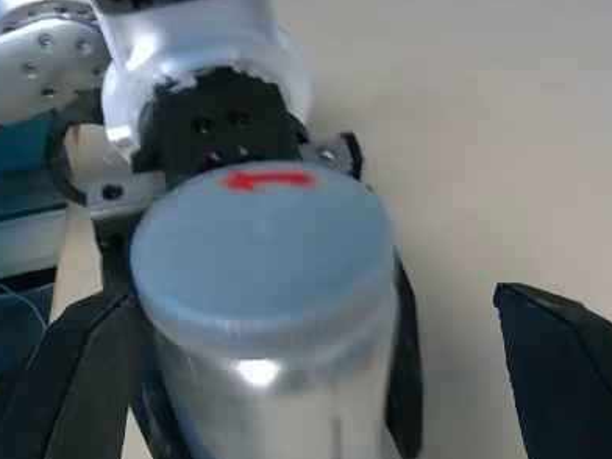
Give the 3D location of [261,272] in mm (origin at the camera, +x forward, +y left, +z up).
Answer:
(119, 9, -8)

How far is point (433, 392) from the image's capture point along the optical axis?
294mm

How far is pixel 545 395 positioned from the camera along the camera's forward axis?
102mm

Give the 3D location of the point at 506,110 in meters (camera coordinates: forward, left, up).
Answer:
(0.464, -0.145, 0.086)

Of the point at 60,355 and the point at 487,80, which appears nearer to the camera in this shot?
the point at 60,355

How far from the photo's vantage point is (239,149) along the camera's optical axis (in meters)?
0.172

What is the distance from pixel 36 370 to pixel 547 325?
8.2 cm

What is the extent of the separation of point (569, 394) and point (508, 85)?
1.412 ft

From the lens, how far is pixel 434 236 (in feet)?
1.226

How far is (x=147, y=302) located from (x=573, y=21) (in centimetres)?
54.0

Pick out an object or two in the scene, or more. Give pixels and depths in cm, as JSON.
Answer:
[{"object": "bottle", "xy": [275, 419], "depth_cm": 12.4}]

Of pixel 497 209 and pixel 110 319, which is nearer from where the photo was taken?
pixel 110 319

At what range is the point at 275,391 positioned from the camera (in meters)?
0.119

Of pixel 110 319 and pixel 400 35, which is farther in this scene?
pixel 400 35

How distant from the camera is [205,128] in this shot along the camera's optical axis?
178 millimetres

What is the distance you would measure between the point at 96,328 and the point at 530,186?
1.145 ft

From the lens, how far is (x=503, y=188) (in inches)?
15.77

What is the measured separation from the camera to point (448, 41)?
550mm
